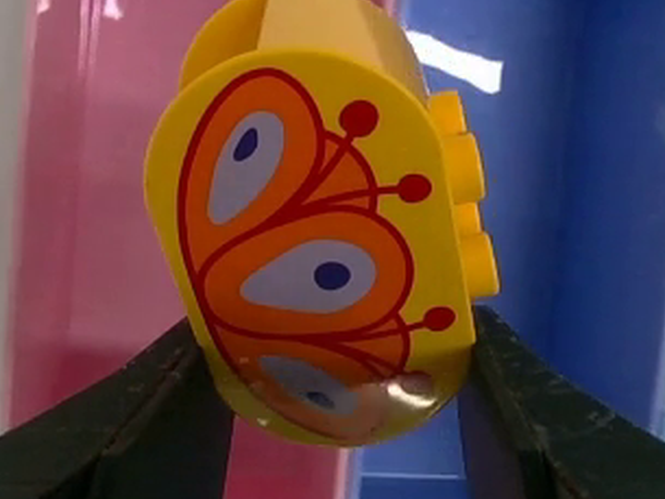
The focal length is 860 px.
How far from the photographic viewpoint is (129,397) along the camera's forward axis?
0.334 ft

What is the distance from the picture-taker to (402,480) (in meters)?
0.263

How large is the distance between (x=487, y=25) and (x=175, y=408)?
179 millimetres

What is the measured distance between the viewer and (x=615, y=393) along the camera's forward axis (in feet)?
0.711

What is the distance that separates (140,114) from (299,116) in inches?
5.68

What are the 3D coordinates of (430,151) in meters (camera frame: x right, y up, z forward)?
(0.012, 0.012, 0.107)

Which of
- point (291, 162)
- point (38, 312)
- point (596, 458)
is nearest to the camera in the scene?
point (596, 458)

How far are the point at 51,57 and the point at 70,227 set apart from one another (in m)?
0.059

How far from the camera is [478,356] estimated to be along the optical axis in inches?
4.74

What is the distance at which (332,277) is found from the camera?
4.52 inches

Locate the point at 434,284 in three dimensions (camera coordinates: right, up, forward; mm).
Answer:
(14, -5, 115)

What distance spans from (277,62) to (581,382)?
0.166 m

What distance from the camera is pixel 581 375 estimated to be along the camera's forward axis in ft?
0.778

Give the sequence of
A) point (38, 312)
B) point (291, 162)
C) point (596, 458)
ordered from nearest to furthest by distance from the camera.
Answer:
point (596, 458)
point (291, 162)
point (38, 312)

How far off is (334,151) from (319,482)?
124mm

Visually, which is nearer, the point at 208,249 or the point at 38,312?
the point at 208,249

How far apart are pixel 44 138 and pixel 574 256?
0.148 metres

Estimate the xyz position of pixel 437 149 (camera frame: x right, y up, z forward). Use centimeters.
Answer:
(1.3, 1.3, 10.7)

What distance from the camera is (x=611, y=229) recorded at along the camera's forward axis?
0.739 ft

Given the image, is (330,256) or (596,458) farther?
(330,256)

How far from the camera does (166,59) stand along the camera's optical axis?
0.783 feet

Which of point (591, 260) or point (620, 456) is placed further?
point (591, 260)

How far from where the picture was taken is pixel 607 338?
0.224 metres
